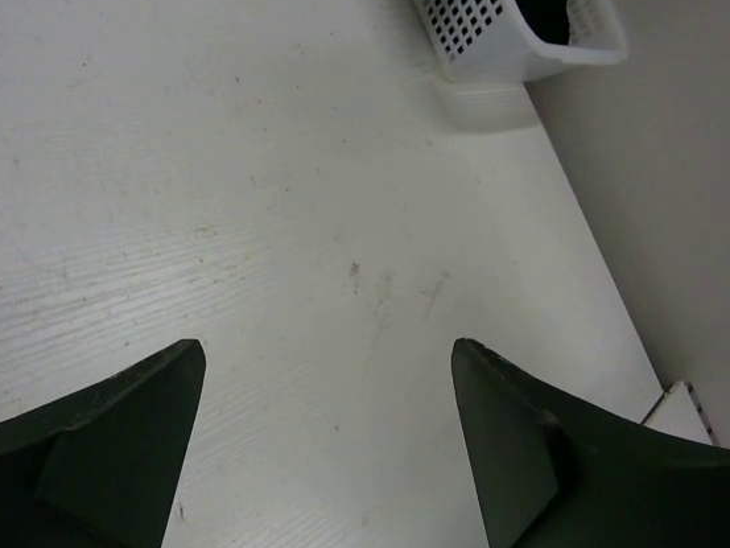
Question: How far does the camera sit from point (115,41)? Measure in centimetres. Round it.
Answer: 32cm from the camera.

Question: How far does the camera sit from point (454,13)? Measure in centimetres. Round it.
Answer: 50cm from the camera.

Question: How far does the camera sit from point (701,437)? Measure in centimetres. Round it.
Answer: 64cm from the camera.

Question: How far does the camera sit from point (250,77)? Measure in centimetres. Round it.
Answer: 38cm from the camera.

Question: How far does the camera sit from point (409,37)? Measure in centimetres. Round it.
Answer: 52cm from the camera.

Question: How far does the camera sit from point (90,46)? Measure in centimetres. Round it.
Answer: 31cm from the camera.

